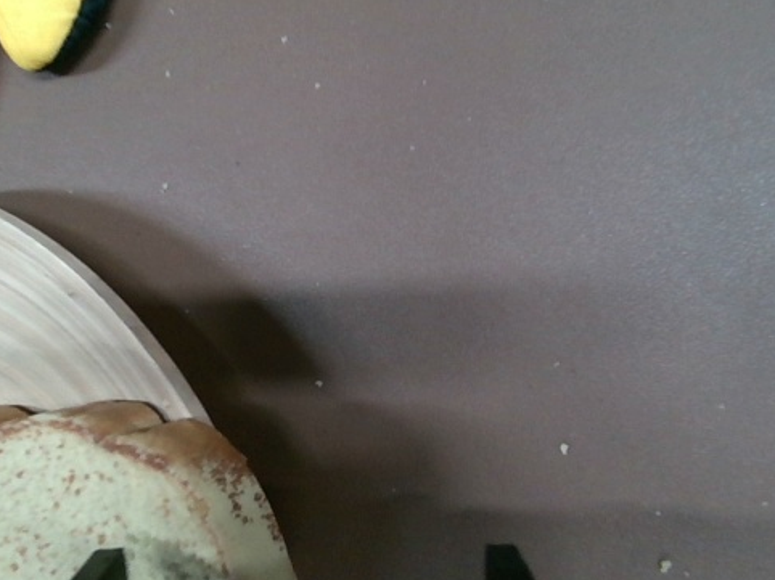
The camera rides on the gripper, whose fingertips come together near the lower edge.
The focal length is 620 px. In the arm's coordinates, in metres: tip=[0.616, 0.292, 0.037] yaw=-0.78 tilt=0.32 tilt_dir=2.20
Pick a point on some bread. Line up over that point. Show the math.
Bread: at (34, 490)
Spot straight below the gripper: (307, 559)
Error right in the picture: about -0.078 m
Error up in the picture: about 0.015 m
Picture right, in the arm's axes = (cos(yaw), sin(yaw)) = (cos(-0.78), sin(-0.78)) = (0.711, -0.703)
Picture up, in the arm's axes = (-sin(yaw), cos(yaw)) = (0.703, 0.711)
Move = error right * picture right + error up * picture up = -0.078 * (0.711, -0.703) + 0.015 * (0.703, 0.711) = (-0.045, 0.065) m
Target = tip + move = (0.616, 0.292) + (-0.045, 0.065) = (0.571, 0.357) m
Length of the move = sqrt((-0.045)^2 + 0.065^2) = 0.079 m
Lined up already (within 0.02 m)? 0.079 >= 0.02, so no
